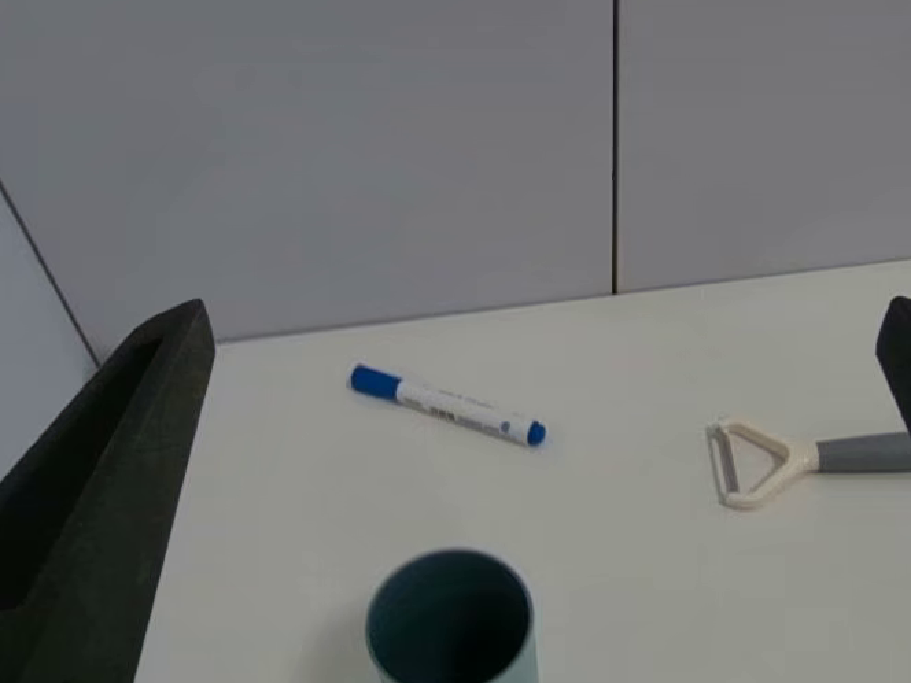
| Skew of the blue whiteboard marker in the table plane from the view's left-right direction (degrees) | 29 |
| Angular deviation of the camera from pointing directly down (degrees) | 48 |
